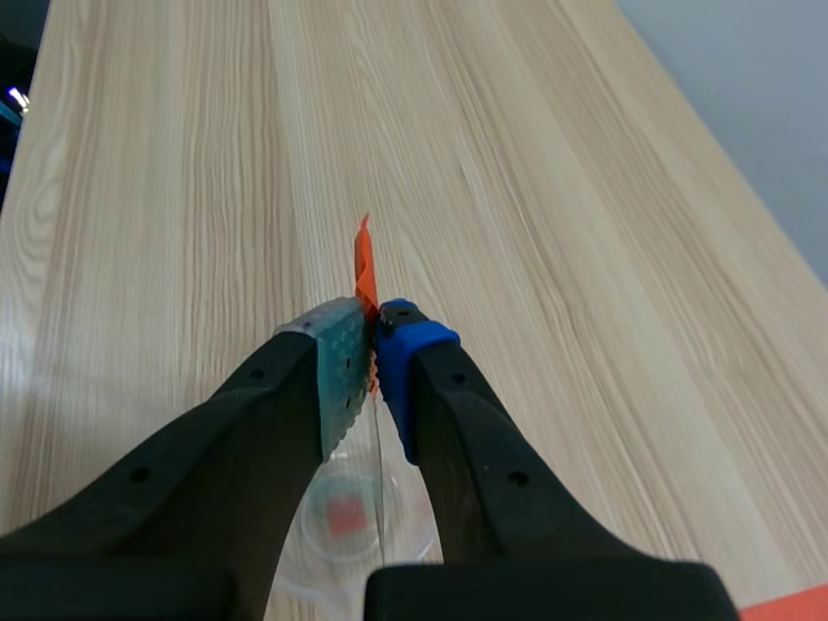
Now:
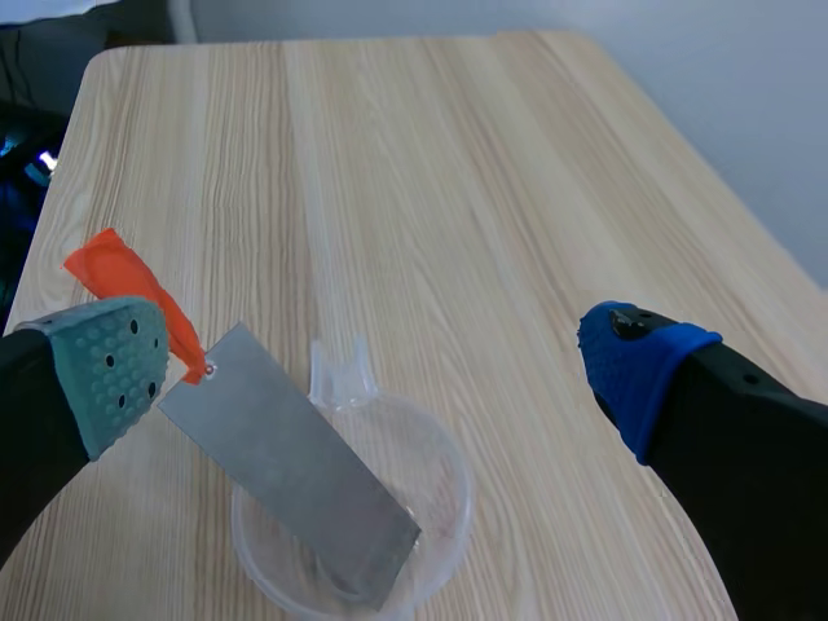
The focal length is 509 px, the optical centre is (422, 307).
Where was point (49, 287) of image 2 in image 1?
[27, 248]
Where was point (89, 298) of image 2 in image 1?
[69, 262]
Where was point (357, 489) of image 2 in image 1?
moved
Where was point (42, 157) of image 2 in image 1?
[11, 93]
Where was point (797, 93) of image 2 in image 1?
[806, 43]
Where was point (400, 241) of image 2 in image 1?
[387, 202]
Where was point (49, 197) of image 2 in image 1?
[20, 151]
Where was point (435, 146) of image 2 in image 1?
[425, 98]
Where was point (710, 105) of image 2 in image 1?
[715, 53]
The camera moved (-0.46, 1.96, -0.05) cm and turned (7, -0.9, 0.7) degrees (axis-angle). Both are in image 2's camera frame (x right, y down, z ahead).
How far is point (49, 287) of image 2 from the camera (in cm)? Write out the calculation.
Same point in image 1: (27, 248)
Lens distortion: small
With the camera's turn undone = (27, 248) rotated by (-7, 0.9, -0.7) degrees = (42, 315)
Parallax in y = 315 - 287 = 28 px
Pixels from centre = 315 - 307 = 8 px
Depth = (focal length · move down - pixels from centre · move ahead) / parallax = (509 · 1.96 - 8 · (-0.05)) / 28 = (997.64 - (-0.4)) / 28 = 998.04 / 28 = 35.6 cm
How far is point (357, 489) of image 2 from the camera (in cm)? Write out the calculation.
Same point in image 1: it moved, so can't triangulate
Depth ≈ 23.2 cm
